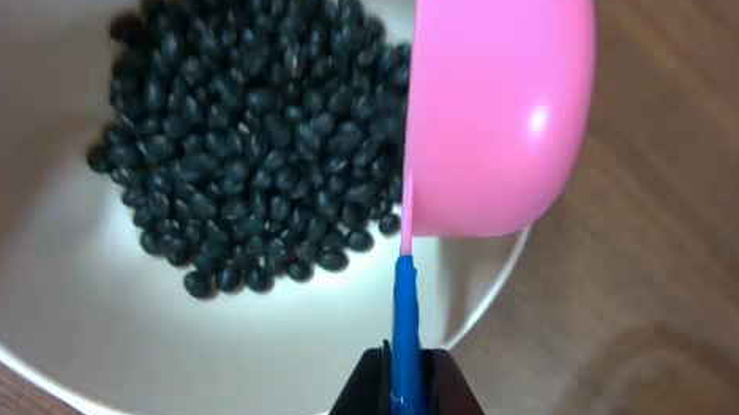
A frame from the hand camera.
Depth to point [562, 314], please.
10 inches
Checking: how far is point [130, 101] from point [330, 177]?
3 inches
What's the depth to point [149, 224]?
7 inches
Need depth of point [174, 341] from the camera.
7 inches
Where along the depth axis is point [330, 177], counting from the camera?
8 inches
